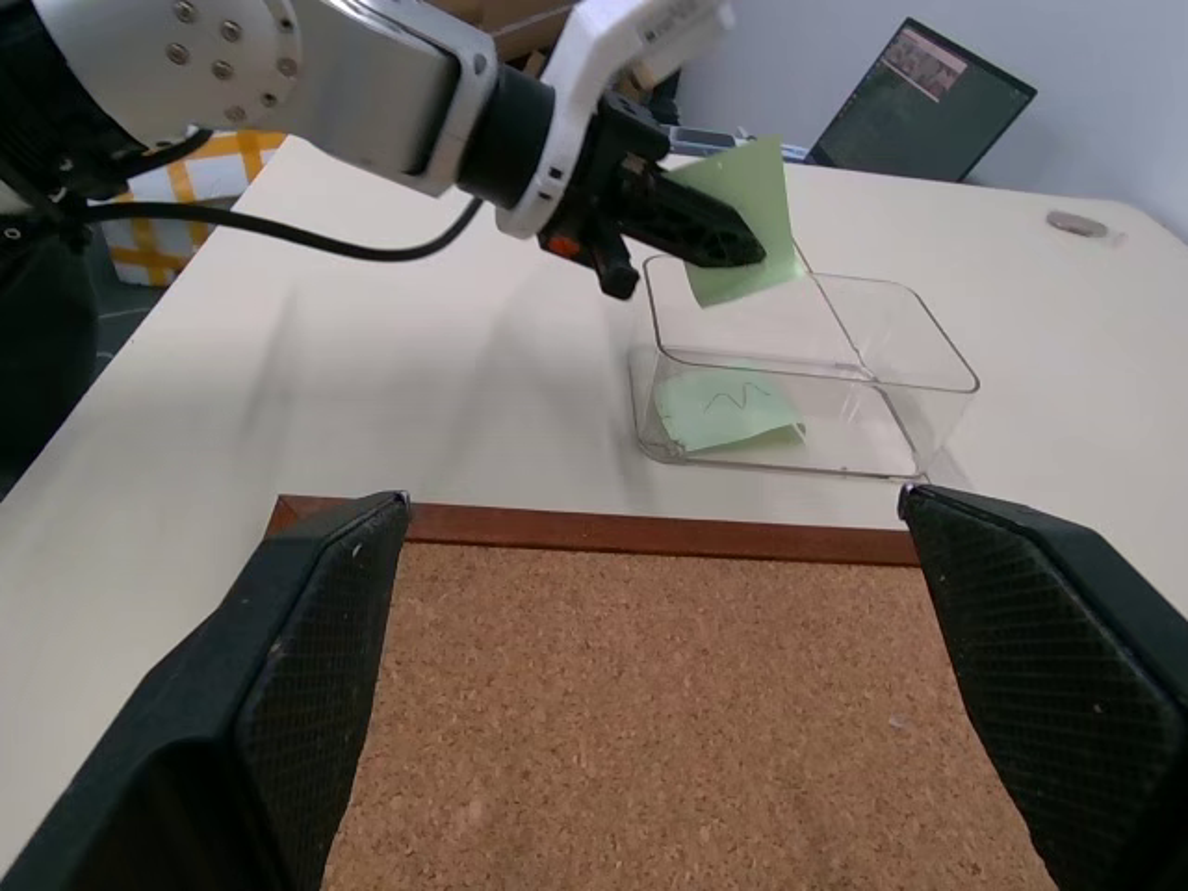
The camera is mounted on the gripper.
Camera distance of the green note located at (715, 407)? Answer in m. 0.336 m
